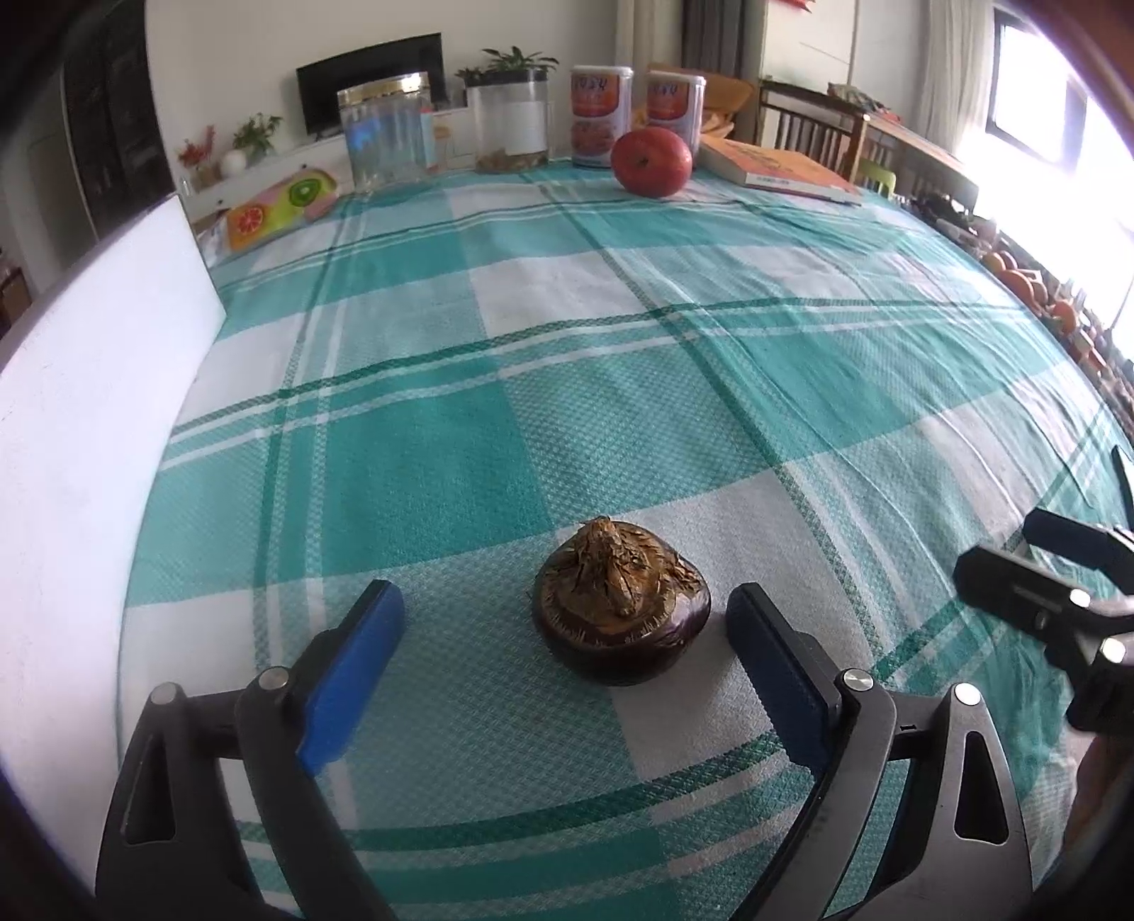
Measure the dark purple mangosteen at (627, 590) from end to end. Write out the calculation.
Real size ≈ 3.6 cm
Edge pixels: (566, 664), (667, 543)
Size in pixels = √((667 - 566)² + (664 - 543)²) = 158 px
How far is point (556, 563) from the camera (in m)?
0.098
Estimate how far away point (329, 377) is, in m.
0.172
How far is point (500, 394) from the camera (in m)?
0.162
